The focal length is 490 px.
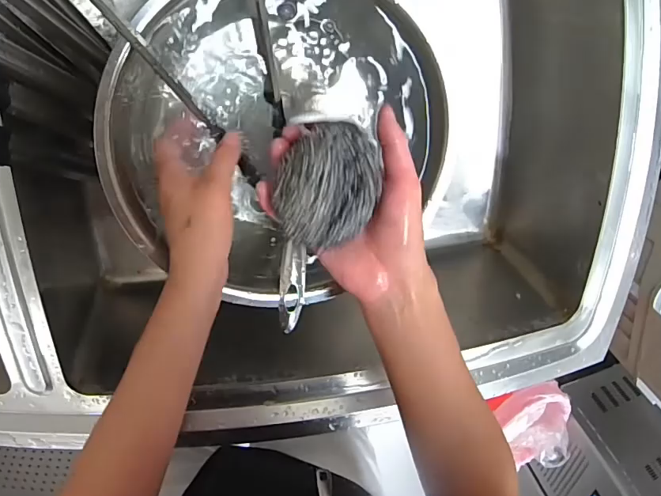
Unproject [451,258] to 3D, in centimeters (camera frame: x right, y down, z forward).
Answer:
(16.2, 1.6, 63.2)

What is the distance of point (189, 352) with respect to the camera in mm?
310

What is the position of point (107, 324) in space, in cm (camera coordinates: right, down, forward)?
(-22.8, 8.4, 46.4)

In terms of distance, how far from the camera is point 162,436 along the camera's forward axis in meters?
0.296

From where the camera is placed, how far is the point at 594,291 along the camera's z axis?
467 mm

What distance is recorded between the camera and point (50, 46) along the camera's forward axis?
0.266 meters

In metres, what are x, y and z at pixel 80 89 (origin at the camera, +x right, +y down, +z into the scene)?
(-0.185, -0.121, 0.318)

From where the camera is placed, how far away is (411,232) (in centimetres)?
31.3

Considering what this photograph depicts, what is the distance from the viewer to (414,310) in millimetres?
321

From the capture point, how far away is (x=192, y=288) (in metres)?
0.307

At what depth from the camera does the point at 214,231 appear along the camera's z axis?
1.034 feet

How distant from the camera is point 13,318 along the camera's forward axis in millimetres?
301
